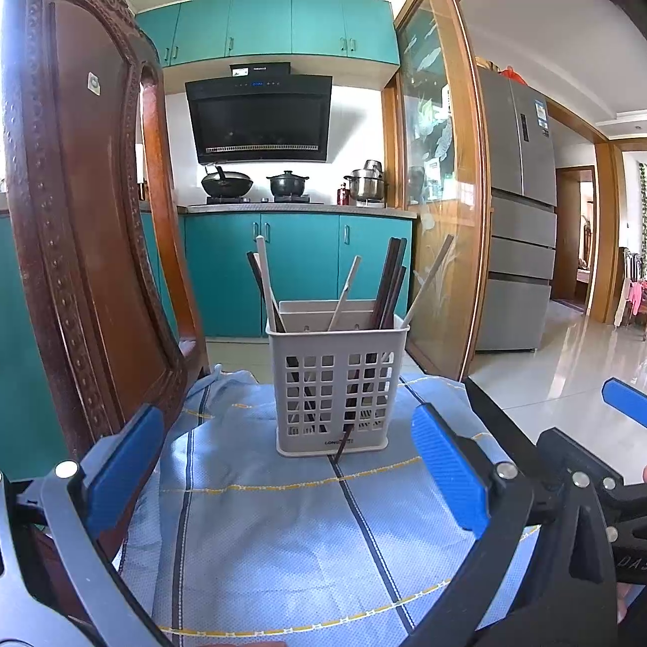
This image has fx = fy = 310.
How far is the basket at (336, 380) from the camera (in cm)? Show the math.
Real span ~ 13.2 cm
Edges: (273, 379), (398, 377)
Span in the image = sqrt((398 - 273)**2 + (379 - 377)**2) = 125 px
Distance from the camera = focal length * real span / span in the image = 310 * 13.2 / 125 = 32.7 cm
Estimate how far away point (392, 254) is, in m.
0.354
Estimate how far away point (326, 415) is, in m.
0.322
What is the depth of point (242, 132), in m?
1.723
